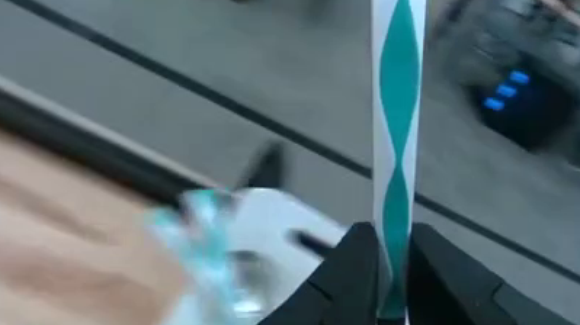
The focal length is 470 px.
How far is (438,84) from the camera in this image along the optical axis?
351.0cm

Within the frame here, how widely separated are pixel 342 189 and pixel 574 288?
4.794 feet

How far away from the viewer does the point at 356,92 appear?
8.897 ft

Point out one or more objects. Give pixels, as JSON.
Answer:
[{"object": "teal-and-white-handled spoon", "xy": [401, 60]}]

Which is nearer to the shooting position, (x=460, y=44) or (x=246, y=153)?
(x=246, y=153)

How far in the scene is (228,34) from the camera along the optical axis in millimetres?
2440

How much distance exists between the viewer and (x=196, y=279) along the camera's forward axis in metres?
0.259

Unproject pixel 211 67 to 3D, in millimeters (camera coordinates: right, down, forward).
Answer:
(-338, -421, 2149)

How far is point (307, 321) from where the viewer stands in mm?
62

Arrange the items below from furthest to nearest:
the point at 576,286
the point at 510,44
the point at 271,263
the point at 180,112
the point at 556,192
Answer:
the point at 510,44, the point at 556,192, the point at 576,286, the point at 180,112, the point at 271,263

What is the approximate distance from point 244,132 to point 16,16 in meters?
0.892

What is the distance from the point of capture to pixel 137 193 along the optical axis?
1.190ft

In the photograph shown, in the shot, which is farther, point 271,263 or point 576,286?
point 576,286

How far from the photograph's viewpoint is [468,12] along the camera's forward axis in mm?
3530

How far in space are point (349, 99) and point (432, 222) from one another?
84.9 cm

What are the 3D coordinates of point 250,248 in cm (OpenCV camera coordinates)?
(-2.2, 5.2, 28.8)

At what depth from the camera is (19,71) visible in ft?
5.292

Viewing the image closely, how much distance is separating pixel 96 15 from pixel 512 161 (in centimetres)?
270.5
